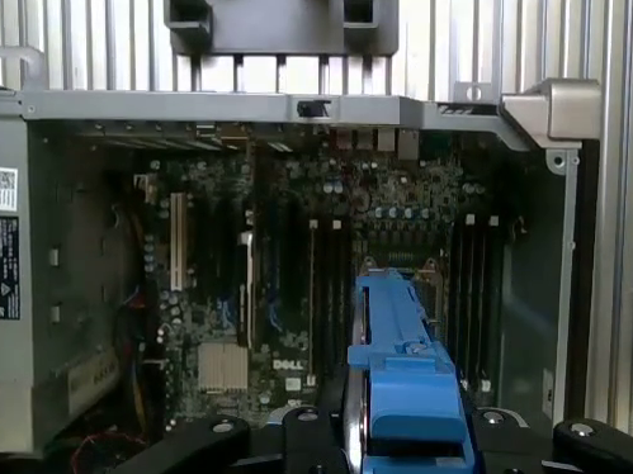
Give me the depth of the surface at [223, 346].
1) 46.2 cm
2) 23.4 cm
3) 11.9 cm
1) 46.2 cm
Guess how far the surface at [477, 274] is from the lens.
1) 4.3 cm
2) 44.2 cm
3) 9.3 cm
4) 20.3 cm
2) 44.2 cm
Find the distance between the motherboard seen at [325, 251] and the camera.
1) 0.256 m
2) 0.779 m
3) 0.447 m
3) 0.447 m
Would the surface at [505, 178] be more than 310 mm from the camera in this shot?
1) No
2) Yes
2) Yes
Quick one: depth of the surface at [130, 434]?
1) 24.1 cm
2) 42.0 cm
2) 42.0 cm
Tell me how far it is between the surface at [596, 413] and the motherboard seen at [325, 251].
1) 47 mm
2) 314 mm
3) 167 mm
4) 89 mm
2) 314 mm
